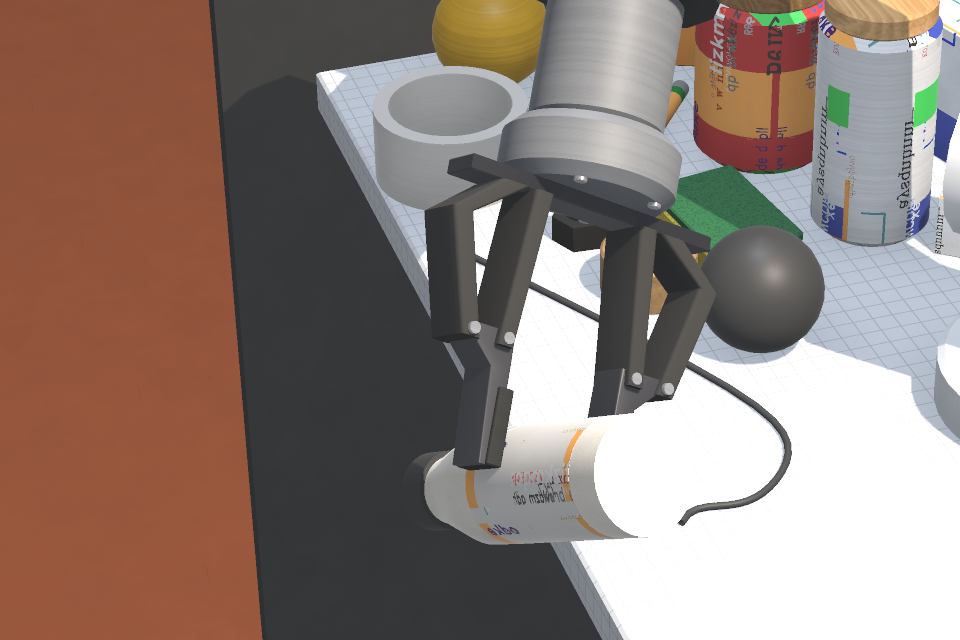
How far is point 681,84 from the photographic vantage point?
1.897 meters

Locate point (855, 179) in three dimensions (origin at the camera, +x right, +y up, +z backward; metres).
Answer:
(0.218, 0.082, -1.725)

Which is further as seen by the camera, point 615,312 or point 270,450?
point 270,450

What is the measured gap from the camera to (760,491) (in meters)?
1.556

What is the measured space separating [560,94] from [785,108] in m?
0.720

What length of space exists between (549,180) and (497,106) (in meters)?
0.756

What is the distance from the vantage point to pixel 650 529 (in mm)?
1025

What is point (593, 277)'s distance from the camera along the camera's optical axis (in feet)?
5.691

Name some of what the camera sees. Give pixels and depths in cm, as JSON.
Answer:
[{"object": "ball", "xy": [763, 289], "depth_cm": 162.1}]

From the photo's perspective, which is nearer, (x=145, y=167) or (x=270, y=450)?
(x=270, y=450)

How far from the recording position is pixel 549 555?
2.609 metres

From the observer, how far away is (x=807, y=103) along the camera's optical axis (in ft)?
5.899

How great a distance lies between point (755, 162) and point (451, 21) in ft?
0.720

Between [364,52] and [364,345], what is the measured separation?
10.67 inches

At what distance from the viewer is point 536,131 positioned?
1.083 metres

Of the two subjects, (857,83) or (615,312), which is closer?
(615,312)

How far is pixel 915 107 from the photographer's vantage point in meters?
1.700

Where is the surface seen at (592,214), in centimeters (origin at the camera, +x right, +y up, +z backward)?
(4.2, 3.9, -110.2)
